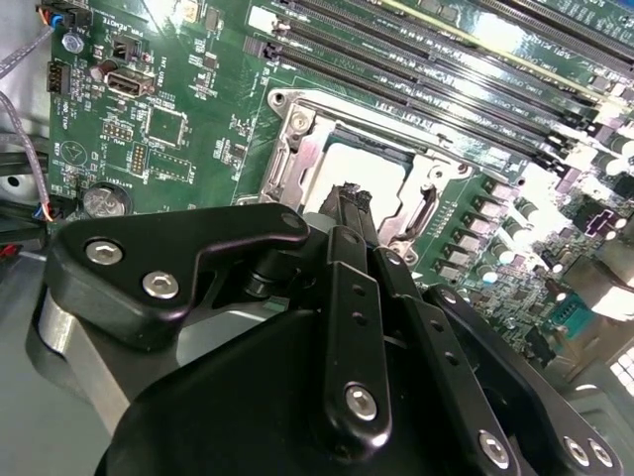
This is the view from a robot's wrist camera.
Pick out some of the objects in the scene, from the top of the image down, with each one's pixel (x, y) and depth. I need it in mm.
- black ram slot: [299, 31]; 156 mm
- black ram slot: [615, 48]; 160 mm
- black ram slot: [290, 57]; 163 mm
- silver capacitor: [98, 72]; 157 mm
- black usb port: [58, 77]; 165 mm
- black usb port: [127, 82]; 158 mm
- green motherboard: [492, 139]; 182 mm
- silver capacitor: [622, 145]; 178 mm
- silver capacitor: [611, 166]; 183 mm
- silver capacitor: [504, 256]; 208 mm
- silver capacitor: [485, 272]; 215 mm
- silver capacitor: [556, 291]; 219 mm

